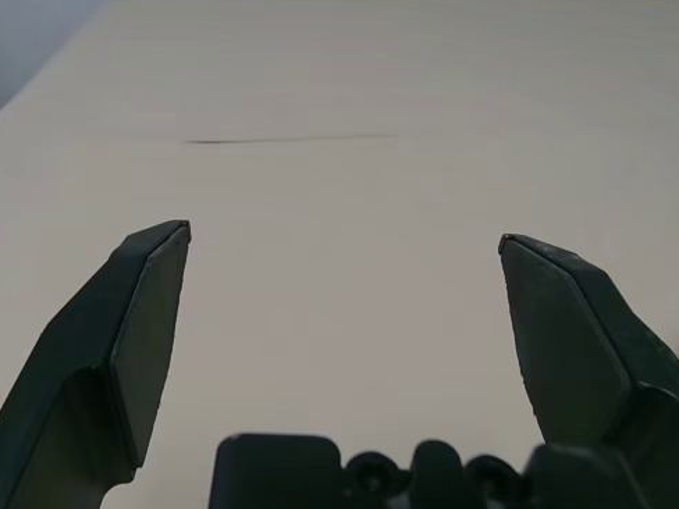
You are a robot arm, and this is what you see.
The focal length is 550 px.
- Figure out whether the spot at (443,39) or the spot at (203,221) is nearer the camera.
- The spot at (203,221)
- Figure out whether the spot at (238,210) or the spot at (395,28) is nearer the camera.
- The spot at (238,210)
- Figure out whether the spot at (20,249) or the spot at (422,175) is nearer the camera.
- The spot at (20,249)
